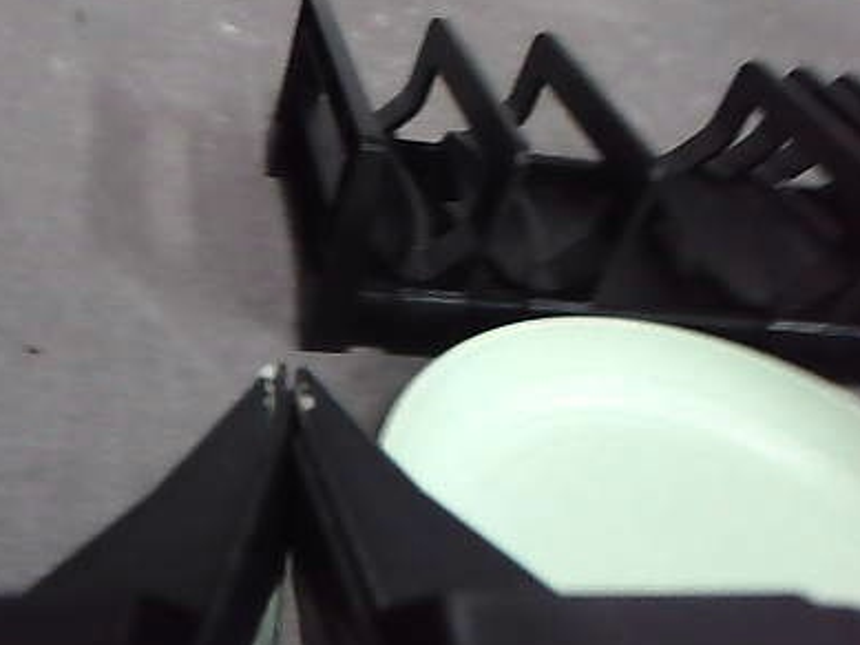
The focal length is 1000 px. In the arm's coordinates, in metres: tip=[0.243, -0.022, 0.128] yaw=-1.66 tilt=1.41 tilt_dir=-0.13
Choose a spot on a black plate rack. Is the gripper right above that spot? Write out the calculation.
Black plate rack: pixel (808, 230)
Where the gripper would land: below the picture
Offset right in the picture ≈ 0.219 m
Offset up in the picture ≈ 0.236 m
Picture right, in the arm's axes = (cos(yaw), sin(yaw)) = (cos(-1.66), sin(-1.66)) = (-0.089, -0.996)
Picture up, in the arm's axes = (-sin(yaw), cos(yaw)) = (0.996, -0.089)
Move = offset right × picture right + offset up × picture up = 0.219 × (-0.089, -0.996) + 0.236 × (0.996, -0.089) = (0.216, -0.239) m
New position = tip + move = (0.243, -0.022) + (0.216, -0.239) = (0.459, -0.261) m
Distance to move = √(0.216² + (-0.239)²) = 0.322 m
Lined up (within 0.02 m)? 0.322 ≥ 0.02, so no
